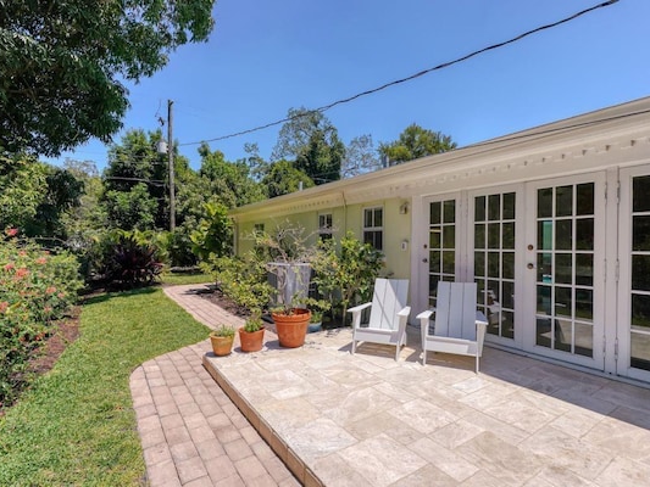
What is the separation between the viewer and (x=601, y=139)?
344 cm

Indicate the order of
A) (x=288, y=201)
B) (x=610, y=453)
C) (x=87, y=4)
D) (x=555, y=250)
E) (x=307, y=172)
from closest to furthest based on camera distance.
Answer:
(x=610, y=453) < (x=555, y=250) < (x=87, y=4) < (x=288, y=201) < (x=307, y=172)

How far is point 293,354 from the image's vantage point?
456 cm

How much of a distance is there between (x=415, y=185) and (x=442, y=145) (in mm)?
23619

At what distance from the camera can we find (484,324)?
12.5 ft

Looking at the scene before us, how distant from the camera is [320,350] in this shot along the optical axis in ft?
15.6

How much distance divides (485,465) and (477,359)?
67.6 inches

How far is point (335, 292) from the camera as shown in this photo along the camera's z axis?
715cm

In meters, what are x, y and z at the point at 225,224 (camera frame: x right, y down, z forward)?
(-3.27, -0.63, 11.29)

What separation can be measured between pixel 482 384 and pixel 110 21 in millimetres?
9426

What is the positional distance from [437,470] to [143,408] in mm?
2771

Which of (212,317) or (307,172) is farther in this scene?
(307,172)

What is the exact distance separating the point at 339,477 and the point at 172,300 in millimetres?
8321

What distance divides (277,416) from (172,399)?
134 centimetres

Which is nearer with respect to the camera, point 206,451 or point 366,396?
point 206,451

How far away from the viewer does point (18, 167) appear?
284 inches

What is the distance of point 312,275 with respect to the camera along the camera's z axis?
7.62 metres

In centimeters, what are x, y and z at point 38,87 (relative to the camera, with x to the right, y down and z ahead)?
(-604, -332, 740)

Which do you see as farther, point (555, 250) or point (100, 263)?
point (100, 263)

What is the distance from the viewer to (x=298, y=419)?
2.84 m

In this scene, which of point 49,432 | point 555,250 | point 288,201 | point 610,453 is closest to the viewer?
point 610,453

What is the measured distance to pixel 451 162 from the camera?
15.2ft

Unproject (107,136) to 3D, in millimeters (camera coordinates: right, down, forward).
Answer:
(-5213, -2577, 8360)
